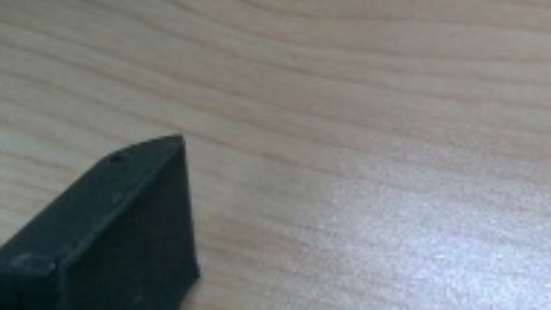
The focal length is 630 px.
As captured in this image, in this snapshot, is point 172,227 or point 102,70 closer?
point 172,227

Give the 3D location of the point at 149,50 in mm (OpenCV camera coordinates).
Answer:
(-24, -21, 128)

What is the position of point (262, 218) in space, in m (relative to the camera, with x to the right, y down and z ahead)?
(-0.002, 0.011, 0.109)

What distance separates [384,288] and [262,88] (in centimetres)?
4.4

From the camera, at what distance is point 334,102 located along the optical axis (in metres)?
0.117

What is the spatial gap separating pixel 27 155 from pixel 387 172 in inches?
2.54

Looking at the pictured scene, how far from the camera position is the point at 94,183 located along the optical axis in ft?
0.275

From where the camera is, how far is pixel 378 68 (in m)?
0.119

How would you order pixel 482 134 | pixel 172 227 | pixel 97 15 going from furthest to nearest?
1. pixel 97 15
2. pixel 482 134
3. pixel 172 227

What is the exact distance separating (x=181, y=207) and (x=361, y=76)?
4.5 cm

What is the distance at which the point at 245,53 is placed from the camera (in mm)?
125

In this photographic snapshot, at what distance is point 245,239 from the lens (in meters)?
0.108

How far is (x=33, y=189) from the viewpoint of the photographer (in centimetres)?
11.8

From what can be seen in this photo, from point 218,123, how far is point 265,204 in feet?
0.062

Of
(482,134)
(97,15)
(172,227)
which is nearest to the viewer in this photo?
(172,227)

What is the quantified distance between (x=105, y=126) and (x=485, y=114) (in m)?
0.070

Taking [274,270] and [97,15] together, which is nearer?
[274,270]

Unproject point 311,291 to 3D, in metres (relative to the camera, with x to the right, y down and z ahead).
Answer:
(0.006, 0.022, 0.102)

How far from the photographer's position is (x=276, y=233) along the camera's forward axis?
0.107 m

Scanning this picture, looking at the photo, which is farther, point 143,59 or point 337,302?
point 143,59

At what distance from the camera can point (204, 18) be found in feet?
0.427

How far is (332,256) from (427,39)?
47 mm

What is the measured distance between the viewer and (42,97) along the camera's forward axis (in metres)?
0.127
